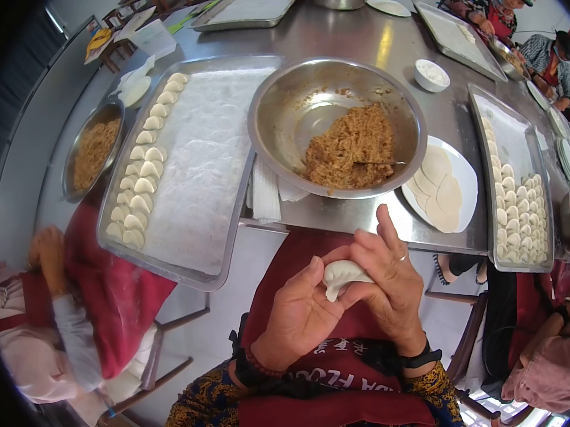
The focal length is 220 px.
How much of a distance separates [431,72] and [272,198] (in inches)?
19.53

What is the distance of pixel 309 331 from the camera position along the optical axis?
0.222m

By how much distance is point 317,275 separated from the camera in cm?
22.5

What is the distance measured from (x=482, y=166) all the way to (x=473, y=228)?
0.164 metres

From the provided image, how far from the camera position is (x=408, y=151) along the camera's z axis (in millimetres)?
300

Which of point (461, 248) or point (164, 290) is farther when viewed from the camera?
point (164, 290)

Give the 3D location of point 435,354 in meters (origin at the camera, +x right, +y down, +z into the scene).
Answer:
(0.197, 0.191, 0.195)

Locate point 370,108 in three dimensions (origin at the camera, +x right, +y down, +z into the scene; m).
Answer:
(0.161, -0.203, 0.363)

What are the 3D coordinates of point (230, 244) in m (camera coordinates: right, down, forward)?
(-0.079, 0.045, 0.308)

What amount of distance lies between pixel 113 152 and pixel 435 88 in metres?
0.776

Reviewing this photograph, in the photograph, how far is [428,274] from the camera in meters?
0.872

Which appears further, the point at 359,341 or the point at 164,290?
the point at 164,290

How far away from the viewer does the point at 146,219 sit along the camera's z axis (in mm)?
375

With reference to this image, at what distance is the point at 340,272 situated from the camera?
21.2cm

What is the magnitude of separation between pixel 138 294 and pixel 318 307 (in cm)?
42.9

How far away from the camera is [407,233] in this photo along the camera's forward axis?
0.376 meters

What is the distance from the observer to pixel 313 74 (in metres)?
0.353

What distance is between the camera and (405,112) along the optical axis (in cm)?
31.4

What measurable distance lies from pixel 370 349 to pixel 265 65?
1.930ft

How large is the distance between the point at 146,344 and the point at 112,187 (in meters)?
0.457
